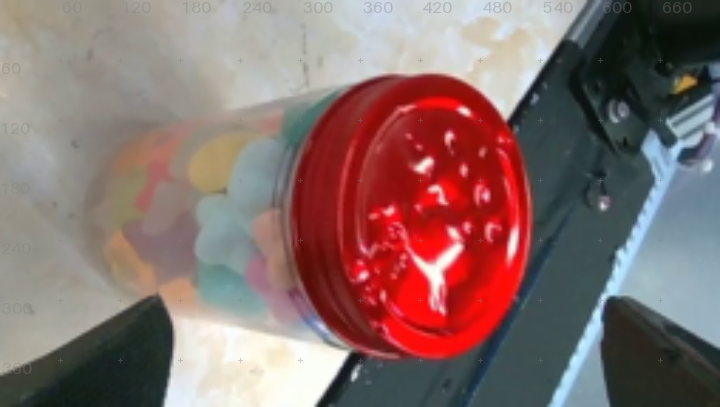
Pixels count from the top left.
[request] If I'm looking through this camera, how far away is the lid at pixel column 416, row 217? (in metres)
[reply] Approx. 0.156 meters.
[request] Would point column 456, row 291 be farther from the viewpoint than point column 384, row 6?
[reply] No.
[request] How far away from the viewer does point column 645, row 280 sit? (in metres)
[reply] Approx. 0.451 meters.
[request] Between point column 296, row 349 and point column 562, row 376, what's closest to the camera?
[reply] Point column 296, row 349.
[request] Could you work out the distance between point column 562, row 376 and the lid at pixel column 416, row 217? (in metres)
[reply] Approx. 0.268 meters.
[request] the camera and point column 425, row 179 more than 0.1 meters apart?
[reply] Yes.
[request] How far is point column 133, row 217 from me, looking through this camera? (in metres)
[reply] Approx. 0.211 meters.
